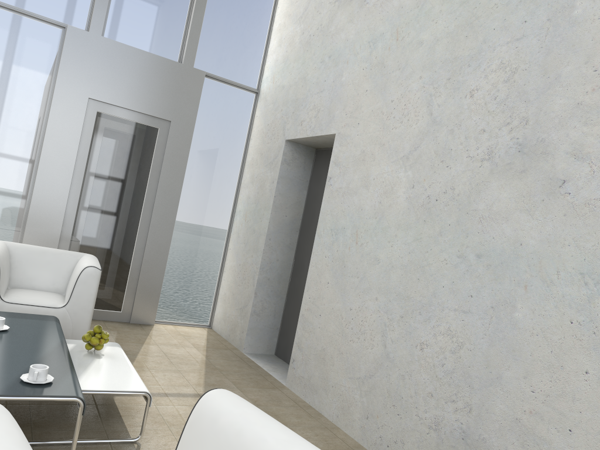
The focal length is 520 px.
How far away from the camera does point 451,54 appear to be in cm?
324

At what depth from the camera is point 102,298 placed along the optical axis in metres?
5.16

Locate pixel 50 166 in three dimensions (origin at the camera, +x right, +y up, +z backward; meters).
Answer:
(-2.31, 0.54, -4.81)

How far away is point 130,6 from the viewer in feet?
16.8

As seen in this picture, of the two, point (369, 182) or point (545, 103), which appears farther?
point (369, 182)

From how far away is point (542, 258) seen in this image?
2449mm

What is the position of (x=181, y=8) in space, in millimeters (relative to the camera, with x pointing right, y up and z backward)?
(-1221, 2239, -5374)

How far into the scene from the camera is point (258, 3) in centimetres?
577

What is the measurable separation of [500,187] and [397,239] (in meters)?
0.81

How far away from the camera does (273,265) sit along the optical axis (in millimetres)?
5095

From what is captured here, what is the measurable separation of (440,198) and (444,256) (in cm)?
36

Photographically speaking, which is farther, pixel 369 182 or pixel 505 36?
pixel 369 182

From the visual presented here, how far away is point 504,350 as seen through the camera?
2.54 m

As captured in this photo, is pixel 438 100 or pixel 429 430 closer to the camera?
pixel 429 430

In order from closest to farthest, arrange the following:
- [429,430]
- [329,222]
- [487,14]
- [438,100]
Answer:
[429,430] → [487,14] → [438,100] → [329,222]

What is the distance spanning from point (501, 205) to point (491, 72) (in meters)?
0.79

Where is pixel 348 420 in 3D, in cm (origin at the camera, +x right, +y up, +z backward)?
(32, -131, -346)

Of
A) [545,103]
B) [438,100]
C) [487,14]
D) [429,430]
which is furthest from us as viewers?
[438,100]

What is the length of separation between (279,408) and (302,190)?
88.0 inches

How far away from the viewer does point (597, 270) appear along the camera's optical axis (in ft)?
7.27

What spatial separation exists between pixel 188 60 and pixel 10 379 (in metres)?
3.91

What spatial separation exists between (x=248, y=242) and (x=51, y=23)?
276 cm

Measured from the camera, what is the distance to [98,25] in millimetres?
4901
